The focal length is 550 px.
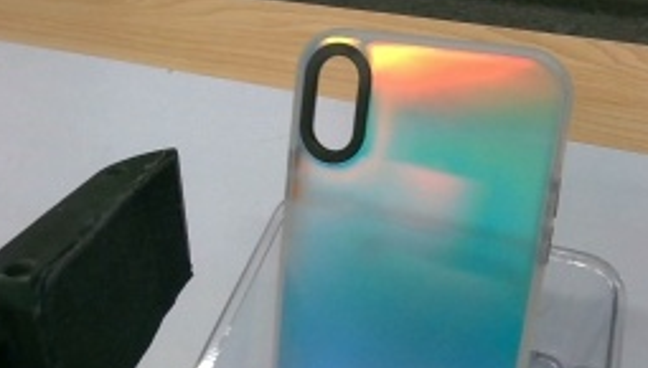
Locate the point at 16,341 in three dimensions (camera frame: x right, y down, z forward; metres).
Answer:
(-0.029, 0.015, 0.058)

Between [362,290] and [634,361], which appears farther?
[634,361]

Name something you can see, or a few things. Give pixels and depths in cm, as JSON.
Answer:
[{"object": "iridescent phone case", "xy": [423, 252], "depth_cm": 14.6}]

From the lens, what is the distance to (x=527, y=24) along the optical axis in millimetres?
1203

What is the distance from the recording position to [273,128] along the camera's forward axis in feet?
0.95

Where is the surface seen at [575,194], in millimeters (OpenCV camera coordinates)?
(110, 5, 231)

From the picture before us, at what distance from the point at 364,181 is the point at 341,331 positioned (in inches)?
1.70

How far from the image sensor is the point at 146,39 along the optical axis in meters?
0.39

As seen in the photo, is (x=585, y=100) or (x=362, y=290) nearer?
(x=362, y=290)

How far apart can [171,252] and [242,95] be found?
0.23 m

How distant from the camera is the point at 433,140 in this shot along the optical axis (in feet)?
0.46

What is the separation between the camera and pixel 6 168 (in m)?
0.31

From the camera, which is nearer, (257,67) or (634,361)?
(634,361)

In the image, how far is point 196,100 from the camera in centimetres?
31.2

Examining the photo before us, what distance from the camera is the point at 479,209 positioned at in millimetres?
138

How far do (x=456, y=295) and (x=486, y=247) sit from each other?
16mm

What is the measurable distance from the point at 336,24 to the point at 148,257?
305 mm

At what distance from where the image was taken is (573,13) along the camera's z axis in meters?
1.20
